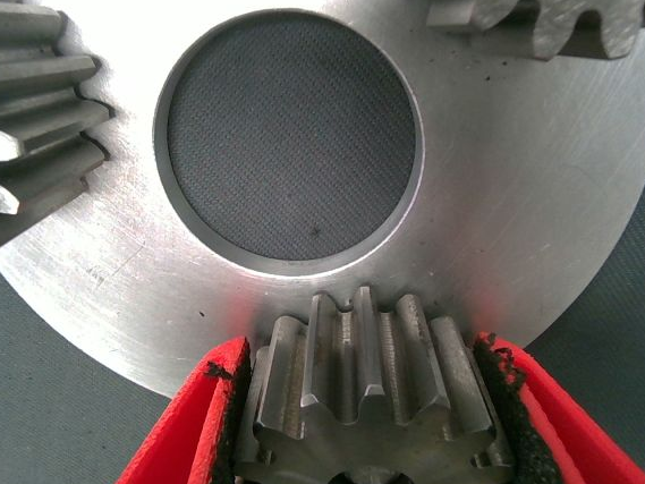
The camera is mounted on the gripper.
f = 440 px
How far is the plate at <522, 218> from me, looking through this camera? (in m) About 0.088 m.
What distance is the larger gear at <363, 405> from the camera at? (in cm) Approximately 6.8 cm.
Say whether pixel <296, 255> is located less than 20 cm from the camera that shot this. yes
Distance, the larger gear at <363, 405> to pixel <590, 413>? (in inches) Somewhere around 3.5 in.
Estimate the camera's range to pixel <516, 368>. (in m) Somewhere near 0.083 m.
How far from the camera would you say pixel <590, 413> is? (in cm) Pixel <590, 413> sits about 12.1 cm away.
